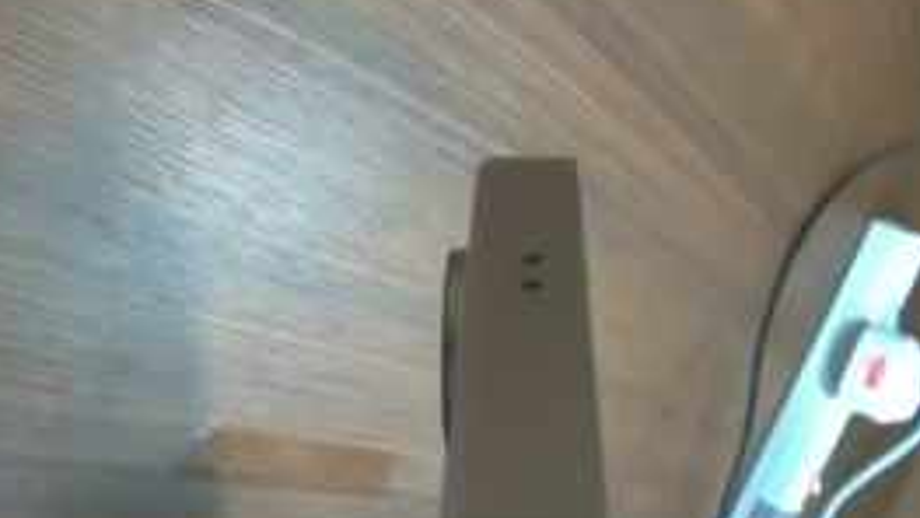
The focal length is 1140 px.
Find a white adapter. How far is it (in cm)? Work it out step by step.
Position in the image: (865, 369)
Edges: (795, 374), (893, 422)
Size in pixels = √((893 − 795)² + (422 − 374)²) = 109 px
Physical size ≈ 5.8 cm
Distance from the camera = focal length × physical size ÷ size in pixels = 1140 × 5.8 ÷ 109 = 60.7 cm
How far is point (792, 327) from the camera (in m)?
0.605
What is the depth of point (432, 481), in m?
0.381
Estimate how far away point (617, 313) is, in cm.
43.8
